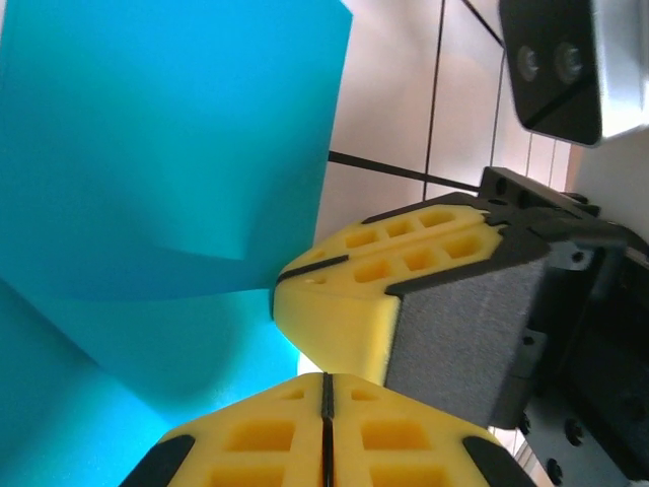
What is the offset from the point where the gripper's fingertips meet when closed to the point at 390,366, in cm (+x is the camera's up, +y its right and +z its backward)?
(0.4, 1.6, -0.6)

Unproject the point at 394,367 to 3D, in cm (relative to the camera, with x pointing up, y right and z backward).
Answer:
(-3.0, 1.8, -10.0)

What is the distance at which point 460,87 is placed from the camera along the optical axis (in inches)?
9.08

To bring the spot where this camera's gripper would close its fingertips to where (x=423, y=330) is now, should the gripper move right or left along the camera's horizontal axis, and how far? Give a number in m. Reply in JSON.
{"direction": "right", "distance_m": 0.023}

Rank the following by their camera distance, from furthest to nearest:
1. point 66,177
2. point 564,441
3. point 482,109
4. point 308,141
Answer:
point 482,109 > point 308,141 > point 564,441 > point 66,177

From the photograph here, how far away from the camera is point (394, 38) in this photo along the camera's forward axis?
0.565 ft

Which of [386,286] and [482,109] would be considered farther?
[482,109]

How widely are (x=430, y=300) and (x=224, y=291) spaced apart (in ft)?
0.20

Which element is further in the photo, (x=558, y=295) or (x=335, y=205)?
(x=335, y=205)

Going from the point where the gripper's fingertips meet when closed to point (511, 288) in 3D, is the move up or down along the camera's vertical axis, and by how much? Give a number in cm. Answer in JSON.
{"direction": "up", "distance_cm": 2.4}

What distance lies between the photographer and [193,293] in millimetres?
112

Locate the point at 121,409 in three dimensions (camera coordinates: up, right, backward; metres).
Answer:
(-0.041, -0.051, -0.100)

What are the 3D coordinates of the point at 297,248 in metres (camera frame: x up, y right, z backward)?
(-0.001, -0.009, -0.142)

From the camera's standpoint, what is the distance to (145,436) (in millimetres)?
106

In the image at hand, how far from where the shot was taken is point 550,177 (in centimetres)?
43.6

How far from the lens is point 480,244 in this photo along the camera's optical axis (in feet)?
0.34

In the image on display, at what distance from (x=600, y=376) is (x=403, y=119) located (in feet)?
0.43

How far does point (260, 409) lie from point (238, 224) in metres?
0.06

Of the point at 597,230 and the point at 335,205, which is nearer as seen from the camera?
the point at 597,230

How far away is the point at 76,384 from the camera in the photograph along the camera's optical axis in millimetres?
91

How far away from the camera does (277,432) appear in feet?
0.24

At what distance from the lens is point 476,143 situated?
25.9 cm

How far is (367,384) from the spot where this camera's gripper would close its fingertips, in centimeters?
1.4

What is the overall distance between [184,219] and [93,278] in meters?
0.03

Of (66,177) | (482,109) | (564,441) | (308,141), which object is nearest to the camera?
(66,177)

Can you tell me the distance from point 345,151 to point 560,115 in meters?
0.07

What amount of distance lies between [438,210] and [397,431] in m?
0.07
